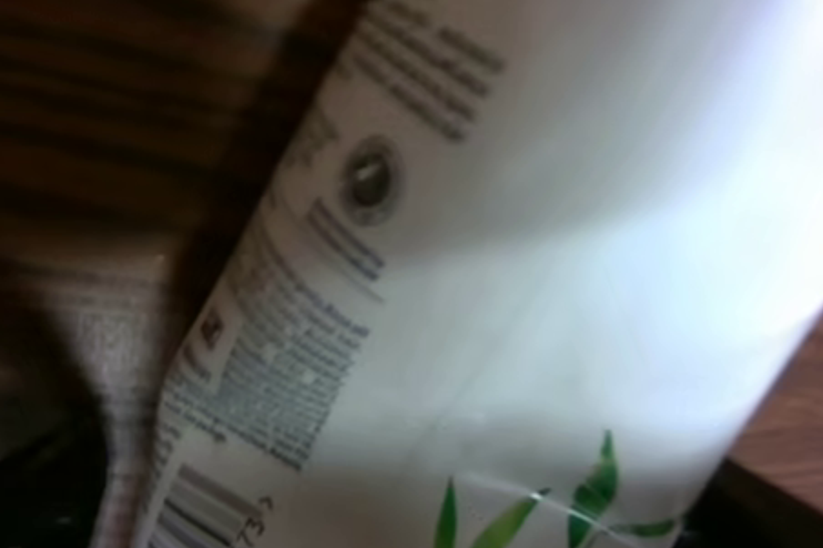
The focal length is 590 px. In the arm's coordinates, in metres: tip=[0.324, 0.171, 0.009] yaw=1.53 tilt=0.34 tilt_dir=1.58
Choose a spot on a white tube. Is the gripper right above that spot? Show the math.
White tube: at (516, 233)
Where the gripper would land: (332, 386)
Gap right in the image ≈ 0.005 m
Gap up in the image ≈ 0.048 m
Image right, in the arm's axes = (cos(yaw), sin(yaw)) = (cos(1.53), sin(1.53)) = (0.041, 0.999)
Image up, in the arm's axes = (-sin(yaw), cos(yaw)) = (-0.999, 0.041)
Move = gap right × image right + gap up × image up = 0.005 × (0.041, 0.999) + 0.048 × (-0.999, 0.041) = (-0.048, 0.007) m
Target = tip + move = (0.324, 0.171) + (-0.048, 0.007) = (0.276, 0.178) m
Distance to move = √((-0.048)² + 0.007²) = 0.049 m
Lined up (within 0.02 m)? 0.049 ≥ 0.02, so no
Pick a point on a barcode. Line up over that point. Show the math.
Barcode: at (195, 516)
Where the gripper would land: (332, 386)
Gap right in the image ≈ -0.026 m
Gap up in the image ≈ 0.004 m
Image right, in the arm's axes = (cos(yaw), sin(yaw)) = (cos(1.53), sin(1.53)) = (0.041, 0.999)
Image up, in the arm's axes = (-sin(yaw), cos(yaw)) = (-0.999, 0.041)
Move = gap right × image right + gap up × image up = -0.026 × (0.041, 0.999) + 0.004 × (-0.999, 0.041) = (-0.005, -0.026) m
Target = tip + move = (0.324, 0.171) + (-0.005, -0.026) = (0.319, 0.145) m
Distance to move = √((-0.005)² + (-0.026)²) = 0.026 m
Already lined up (within 0.02 m)? 0.026 ≥ 0.02, so no
